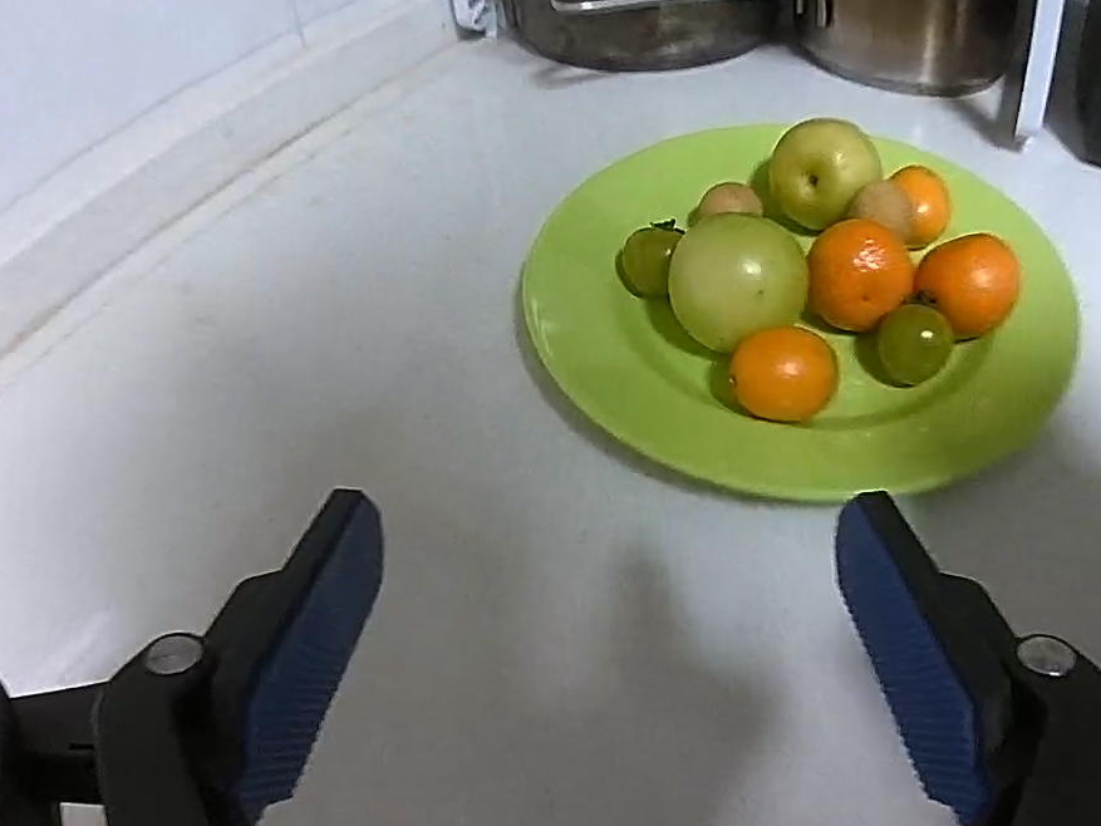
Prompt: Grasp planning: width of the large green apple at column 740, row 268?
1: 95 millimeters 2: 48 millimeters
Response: 2

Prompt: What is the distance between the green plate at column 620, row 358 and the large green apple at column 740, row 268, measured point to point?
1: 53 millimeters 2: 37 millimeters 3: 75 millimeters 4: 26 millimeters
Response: 1

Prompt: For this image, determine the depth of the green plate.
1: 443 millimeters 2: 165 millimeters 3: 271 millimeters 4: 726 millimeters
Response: 3

